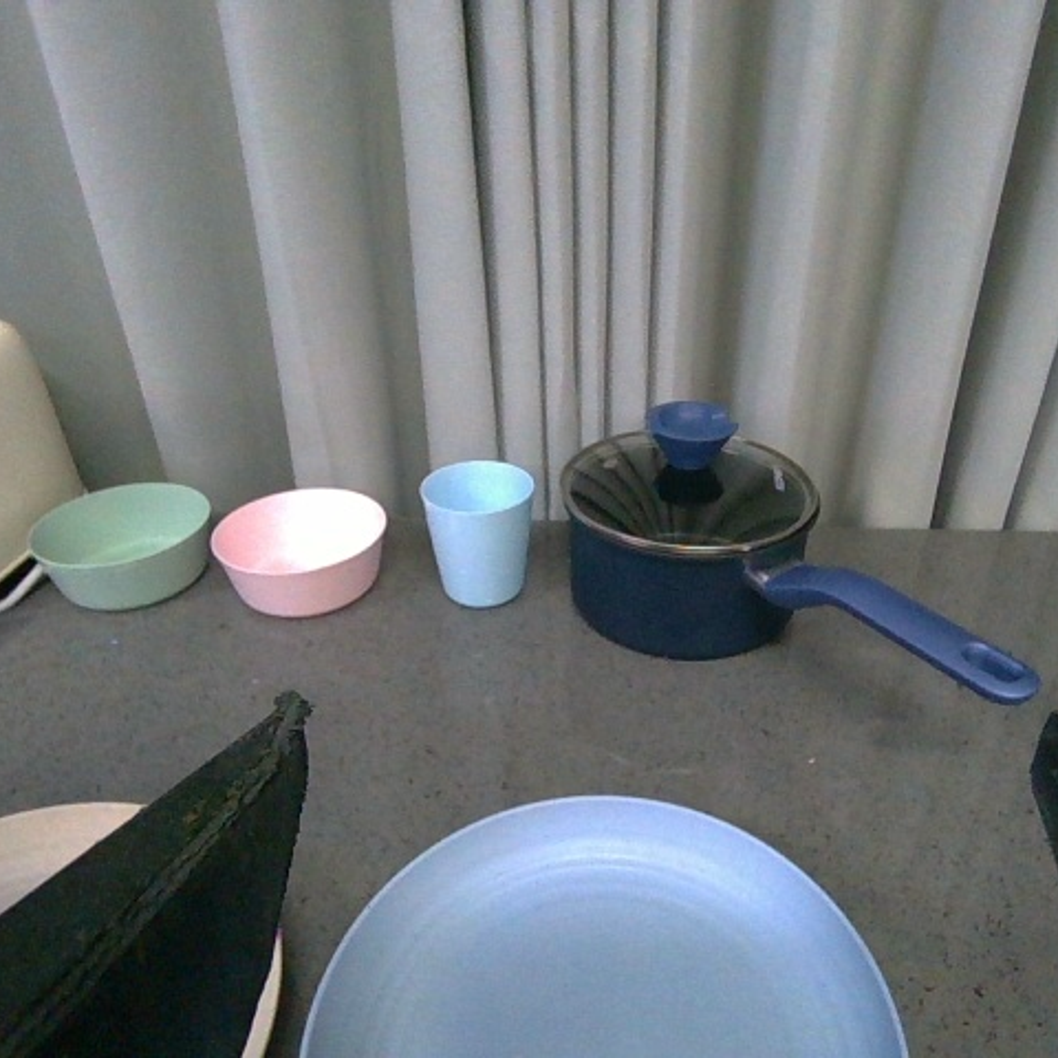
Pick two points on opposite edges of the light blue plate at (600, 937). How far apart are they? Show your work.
Real span ≈ 20.8 cm
Edges: (351, 926), (854, 926)
Span in the image = 854 − 351 = 503 px
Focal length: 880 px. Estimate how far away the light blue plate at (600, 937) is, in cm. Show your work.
Distance from the camera = focal length × real span / span in the image = 880 × 20.8 / 503 = 36.4 cm
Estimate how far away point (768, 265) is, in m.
0.64
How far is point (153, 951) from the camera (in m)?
0.07
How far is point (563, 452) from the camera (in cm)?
67.3
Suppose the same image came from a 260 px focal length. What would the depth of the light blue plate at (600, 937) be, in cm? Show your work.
Distance from the camera = focal length × real span / span in the image = 260 × 20.8 / 503 = 10.8 cm
